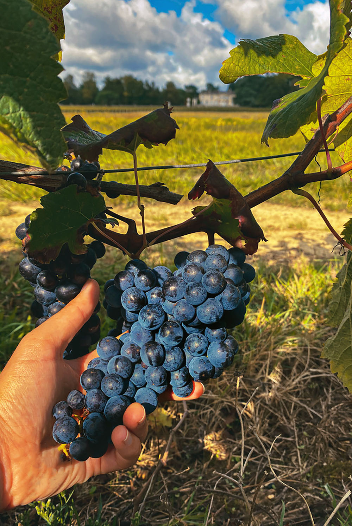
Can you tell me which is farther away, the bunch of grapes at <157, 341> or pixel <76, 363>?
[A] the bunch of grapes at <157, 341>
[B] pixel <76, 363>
B
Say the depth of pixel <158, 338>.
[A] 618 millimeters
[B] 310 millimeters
B
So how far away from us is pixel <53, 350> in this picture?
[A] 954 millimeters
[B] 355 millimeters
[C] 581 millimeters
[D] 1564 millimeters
B
